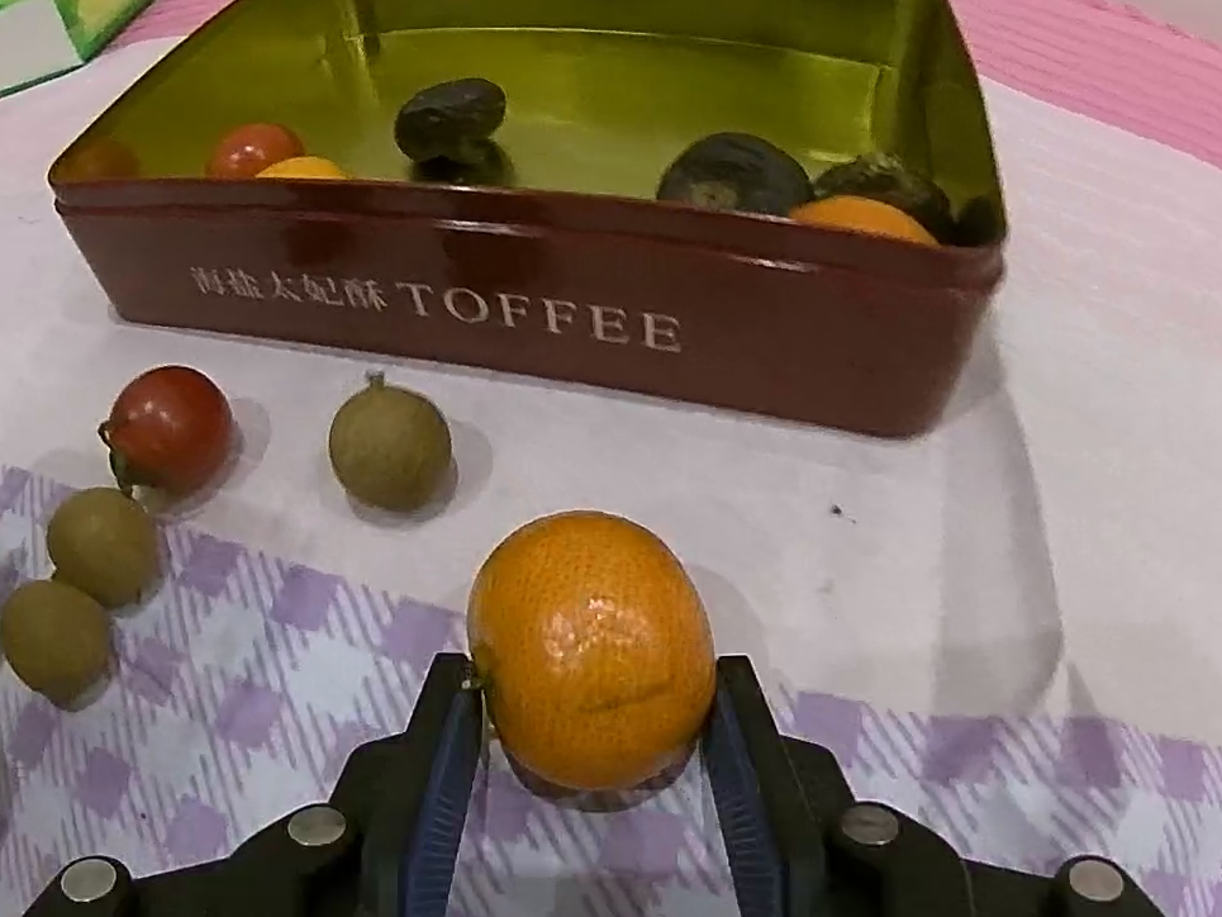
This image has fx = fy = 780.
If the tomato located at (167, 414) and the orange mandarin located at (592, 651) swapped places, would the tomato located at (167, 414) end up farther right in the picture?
yes

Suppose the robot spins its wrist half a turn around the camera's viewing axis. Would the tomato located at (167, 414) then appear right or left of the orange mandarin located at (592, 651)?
right

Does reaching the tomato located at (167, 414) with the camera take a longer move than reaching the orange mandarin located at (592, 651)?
yes

